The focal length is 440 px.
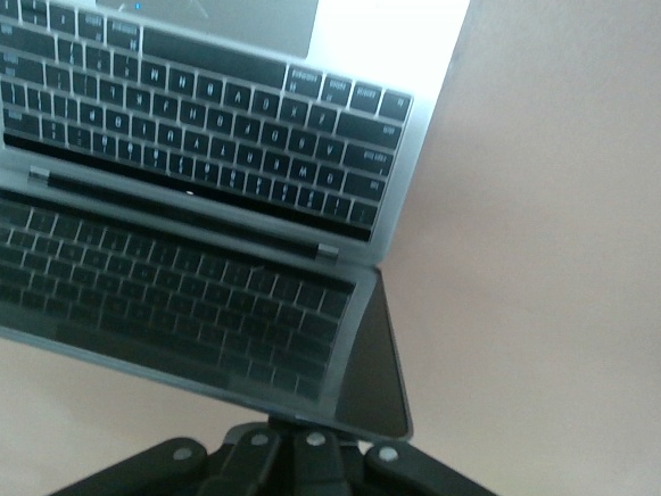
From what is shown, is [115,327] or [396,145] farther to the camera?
[396,145]

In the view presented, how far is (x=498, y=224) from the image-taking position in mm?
305

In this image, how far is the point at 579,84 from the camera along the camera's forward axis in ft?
0.864

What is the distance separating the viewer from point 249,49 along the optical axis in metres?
0.267

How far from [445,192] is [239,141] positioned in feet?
0.467

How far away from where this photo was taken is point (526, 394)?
0.361 metres

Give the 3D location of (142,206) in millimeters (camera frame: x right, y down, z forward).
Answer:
(-136, -30, 319)

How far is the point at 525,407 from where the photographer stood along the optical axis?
367 millimetres

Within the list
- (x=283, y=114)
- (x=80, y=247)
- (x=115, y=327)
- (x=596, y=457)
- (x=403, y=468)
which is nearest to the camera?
(x=403, y=468)

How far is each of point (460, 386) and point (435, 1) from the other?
0.285m

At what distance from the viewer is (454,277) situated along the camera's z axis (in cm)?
32.5

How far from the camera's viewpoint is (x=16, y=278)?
0.220m

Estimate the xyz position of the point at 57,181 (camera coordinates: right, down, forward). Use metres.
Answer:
(-0.200, -0.049, 0.321)

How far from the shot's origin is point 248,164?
11.67 inches

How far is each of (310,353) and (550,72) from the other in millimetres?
218

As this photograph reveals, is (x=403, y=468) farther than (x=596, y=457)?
No

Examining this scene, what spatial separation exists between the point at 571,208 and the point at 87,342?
29.6 cm

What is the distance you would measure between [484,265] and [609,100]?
0.424 ft

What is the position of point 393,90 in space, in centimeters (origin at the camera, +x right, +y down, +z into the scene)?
(3.8, -9.6, 26.6)

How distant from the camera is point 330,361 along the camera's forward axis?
0.642 feet

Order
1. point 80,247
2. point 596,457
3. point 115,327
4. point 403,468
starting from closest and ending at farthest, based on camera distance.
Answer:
point 403,468 → point 115,327 → point 80,247 → point 596,457

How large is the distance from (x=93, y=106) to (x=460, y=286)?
286 mm
